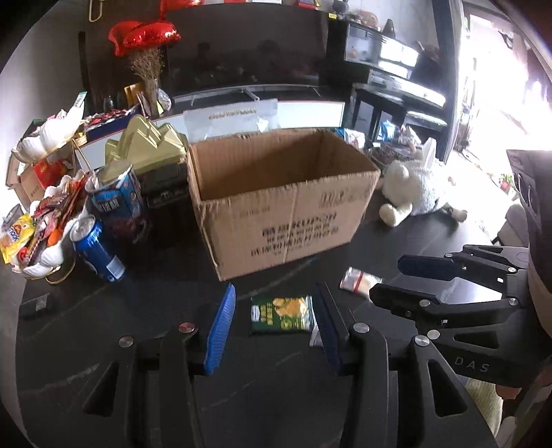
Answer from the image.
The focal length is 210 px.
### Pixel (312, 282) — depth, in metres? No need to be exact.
0.31

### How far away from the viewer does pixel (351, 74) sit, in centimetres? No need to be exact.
114

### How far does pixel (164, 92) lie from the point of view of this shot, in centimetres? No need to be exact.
107

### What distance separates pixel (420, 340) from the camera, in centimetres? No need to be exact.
6

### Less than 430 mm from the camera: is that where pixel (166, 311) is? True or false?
True

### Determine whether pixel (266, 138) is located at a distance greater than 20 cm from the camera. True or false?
True

